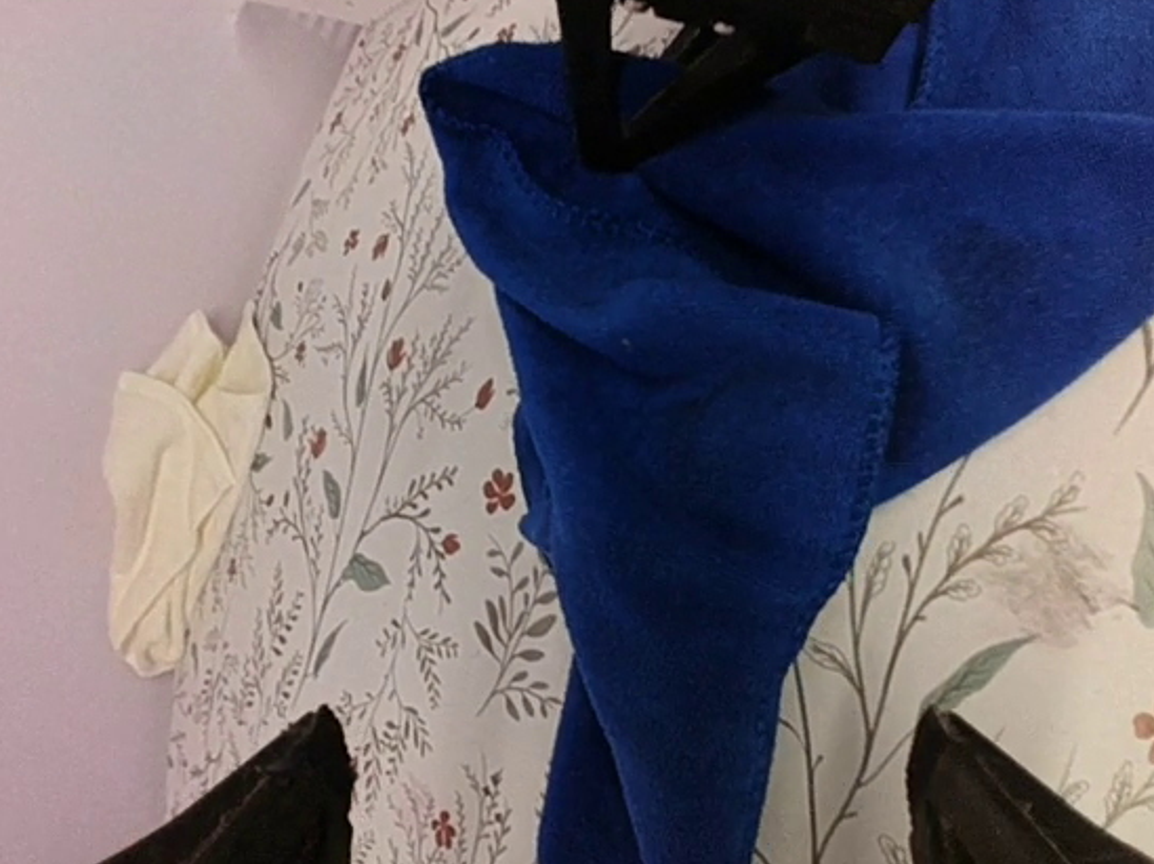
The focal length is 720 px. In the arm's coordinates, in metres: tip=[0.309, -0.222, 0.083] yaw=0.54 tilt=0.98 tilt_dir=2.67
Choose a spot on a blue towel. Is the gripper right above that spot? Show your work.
Blue towel: at (766, 326)
Spot straight below the gripper: (843, 707)
Offset right in the image ≈ 0.003 m
Offset up in the image ≈ 0.083 m
Image right, in the arm's axes = (cos(yaw), sin(yaw)) = (cos(0.54), sin(0.54)) = (0.858, 0.514)
Image up, in the arm's axes = (-sin(yaw), cos(yaw)) = (-0.514, 0.858)
Move = offset right × image right + offset up × image up = 0.003 × (0.858, 0.514) + 0.083 × (-0.514, 0.858) = (-0.040, 0.073) m
Target = tip + move = (0.309, -0.222) + (-0.040, 0.073) = (0.269, -0.149) m
Distance to move = √((-0.040)² + 0.073²) = 0.083 m
Lined up (within 0.02 m)? 0.083 ≥ 0.02, so no
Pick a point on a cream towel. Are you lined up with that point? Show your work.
Cream towel: at (186, 425)
Spot straight below the gripper: (843, 707)
Offset right in the image ≈ -0.401 m
Offset up in the image ≈ 0.138 m
Image right, in the arm's axes = (cos(yaw), sin(yaw)) = (cos(0.54), sin(0.54)) = (0.858, 0.514)
Image up, in the arm's axes = (-sin(yaw), cos(yaw)) = (-0.514, 0.858)
Move = offset right × image right + offset up × image up = -0.401 × (0.858, 0.514) + 0.138 × (-0.514, 0.858) = (-0.415, -0.088) m
Target = tip + move = (0.309, -0.222) + (-0.415, -0.088) = (-0.106, -0.310) m
Distance to move = √((-0.415)² + (-0.088)²) = 0.424 m
Lined up (within 0.02 m)? 0.424 ≥ 0.02, so no
